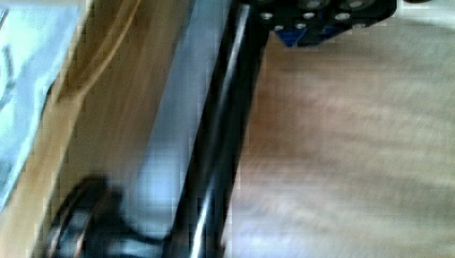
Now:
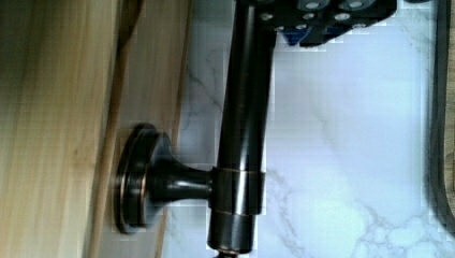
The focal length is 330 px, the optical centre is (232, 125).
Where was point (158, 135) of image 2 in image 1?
on the gripper
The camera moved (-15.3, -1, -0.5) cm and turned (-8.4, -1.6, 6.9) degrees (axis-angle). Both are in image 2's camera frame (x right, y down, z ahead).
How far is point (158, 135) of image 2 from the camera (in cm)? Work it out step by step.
In image 1: it moves with the camera, so can't triangulate
Estimated depth ≈ 12.6 cm
